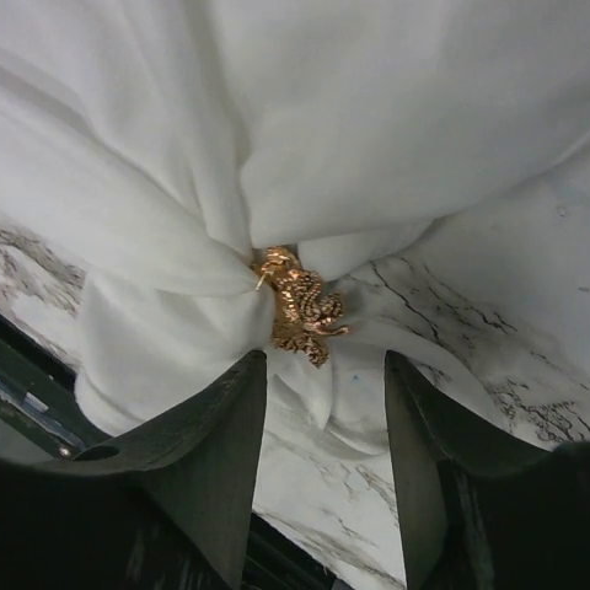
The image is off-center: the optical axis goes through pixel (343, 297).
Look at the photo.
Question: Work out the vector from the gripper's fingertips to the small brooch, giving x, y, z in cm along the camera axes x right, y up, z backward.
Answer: [-0.4, 1.5, 1.2]

